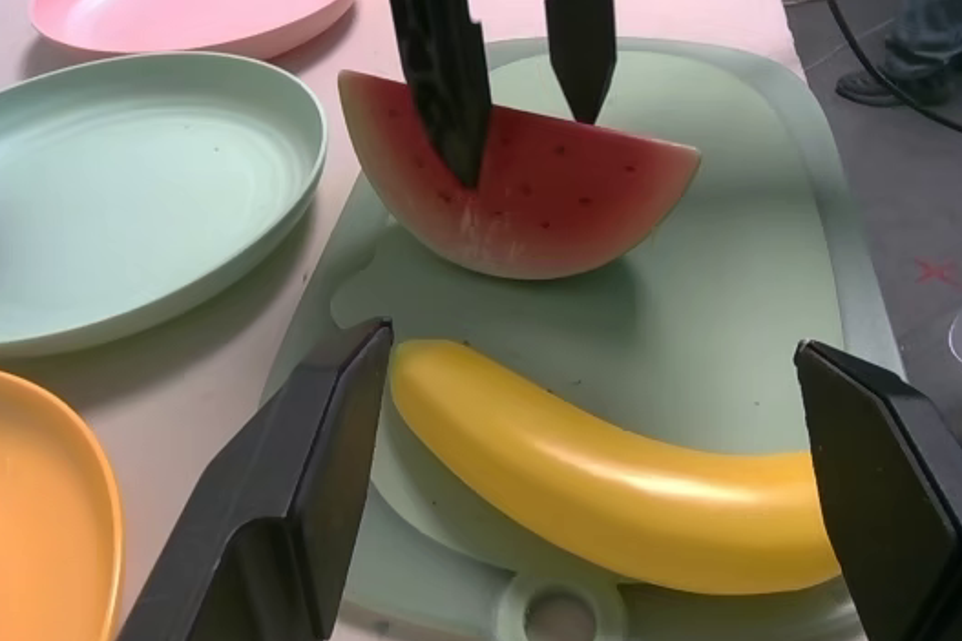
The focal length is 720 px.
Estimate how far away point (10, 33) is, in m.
0.45
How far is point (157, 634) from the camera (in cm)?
6.6
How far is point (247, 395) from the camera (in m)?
0.25
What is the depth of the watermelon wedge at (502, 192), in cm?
27.3
